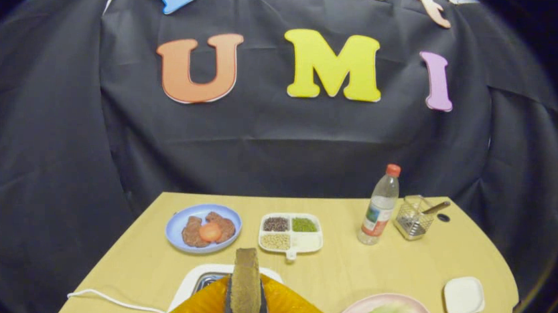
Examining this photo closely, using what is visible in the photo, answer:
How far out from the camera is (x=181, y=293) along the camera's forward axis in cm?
16.8

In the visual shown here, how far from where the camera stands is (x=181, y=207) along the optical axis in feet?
1.984

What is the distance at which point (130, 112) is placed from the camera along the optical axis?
653 millimetres

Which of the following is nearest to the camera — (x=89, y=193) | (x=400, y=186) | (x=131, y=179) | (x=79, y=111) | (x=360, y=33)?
(x=79, y=111)

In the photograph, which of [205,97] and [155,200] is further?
[205,97]

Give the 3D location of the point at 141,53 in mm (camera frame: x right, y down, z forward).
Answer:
(-506, -485, 613)

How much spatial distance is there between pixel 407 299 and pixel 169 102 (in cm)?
94.8

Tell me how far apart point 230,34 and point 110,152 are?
690 millimetres

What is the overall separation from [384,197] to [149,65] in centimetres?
90.3

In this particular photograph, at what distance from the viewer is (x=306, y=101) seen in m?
0.749

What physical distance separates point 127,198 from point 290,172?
702 millimetres

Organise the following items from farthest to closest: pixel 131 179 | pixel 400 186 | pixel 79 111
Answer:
pixel 400 186 → pixel 131 179 → pixel 79 111

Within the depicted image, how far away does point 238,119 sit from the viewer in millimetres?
743

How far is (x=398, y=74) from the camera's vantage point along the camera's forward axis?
2.358 feet

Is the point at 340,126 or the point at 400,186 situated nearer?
the point at 340,126

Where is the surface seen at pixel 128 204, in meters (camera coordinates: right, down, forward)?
(-0.640, 0.218, 0.735)

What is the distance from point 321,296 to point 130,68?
99.8 cm

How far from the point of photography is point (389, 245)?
18.76 inches

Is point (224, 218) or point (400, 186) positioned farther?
point (400, 186)

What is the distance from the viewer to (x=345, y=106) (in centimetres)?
76.0

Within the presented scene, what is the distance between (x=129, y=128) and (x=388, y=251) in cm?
99.1

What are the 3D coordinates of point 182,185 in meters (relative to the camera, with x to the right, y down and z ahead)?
(-0.383, 0.127, 0.793)

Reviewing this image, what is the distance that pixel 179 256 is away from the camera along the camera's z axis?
0.399 m
